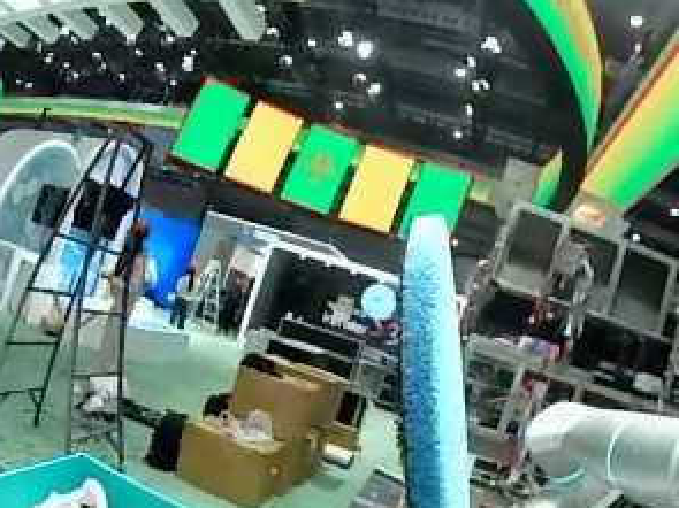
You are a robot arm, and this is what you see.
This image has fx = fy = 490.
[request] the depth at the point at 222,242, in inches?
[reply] 290.9
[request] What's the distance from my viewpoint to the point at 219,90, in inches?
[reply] 291.2
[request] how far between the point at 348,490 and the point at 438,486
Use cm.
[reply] 393.9
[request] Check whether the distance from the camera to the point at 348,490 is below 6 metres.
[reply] Yep.
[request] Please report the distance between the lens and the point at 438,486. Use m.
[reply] 0.071
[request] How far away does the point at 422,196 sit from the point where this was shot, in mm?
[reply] 6881
